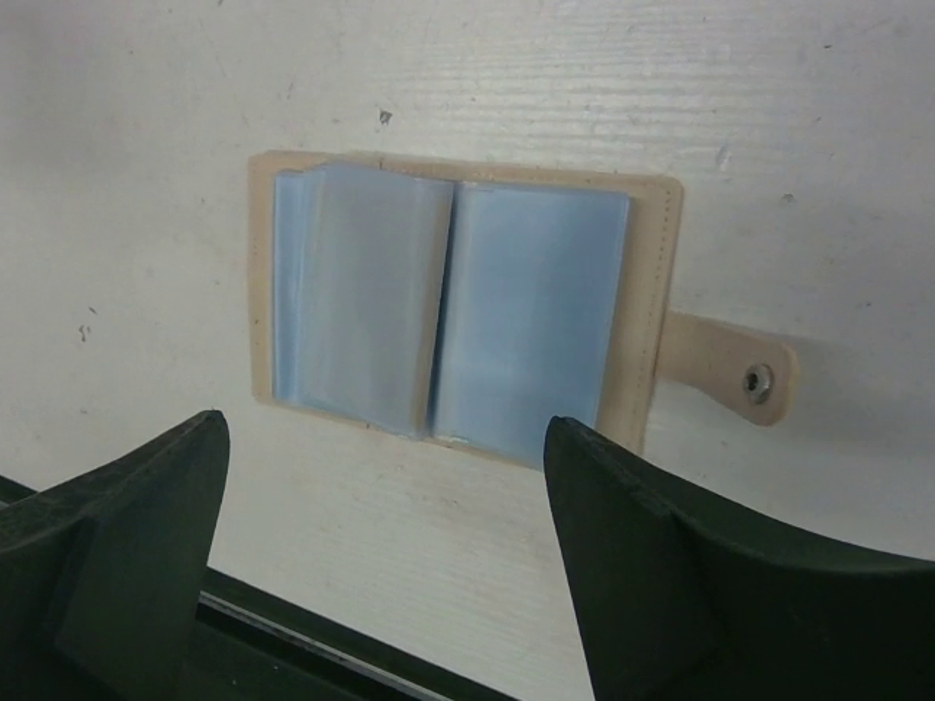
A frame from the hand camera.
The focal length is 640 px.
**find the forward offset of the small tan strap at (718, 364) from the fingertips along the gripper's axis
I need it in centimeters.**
About 3.2cm along the axis.

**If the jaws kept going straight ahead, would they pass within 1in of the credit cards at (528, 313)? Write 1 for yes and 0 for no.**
0

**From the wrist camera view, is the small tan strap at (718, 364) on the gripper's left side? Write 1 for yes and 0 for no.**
0

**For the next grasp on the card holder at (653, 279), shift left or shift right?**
The card holder at (653, 279)? right.

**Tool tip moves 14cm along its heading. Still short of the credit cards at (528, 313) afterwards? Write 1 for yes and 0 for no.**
0

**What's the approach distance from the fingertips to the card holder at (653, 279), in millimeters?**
About 63mm.

